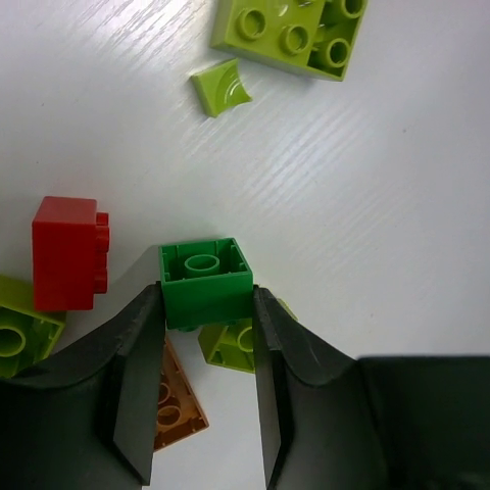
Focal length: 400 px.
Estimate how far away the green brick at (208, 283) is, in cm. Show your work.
Physical size ≈ 3.1 cm
Opposite edges: (163, 289), (252, 278)
Apparent size = √((252 − 163)² + (289 − 278)²) = 90 px
Distance from the camera = focal length × physical size / apparent size = 400 × 3.1 / 90 = 13.8 cm
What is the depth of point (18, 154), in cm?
14.2
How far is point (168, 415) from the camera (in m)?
0.193
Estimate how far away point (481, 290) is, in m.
0.234
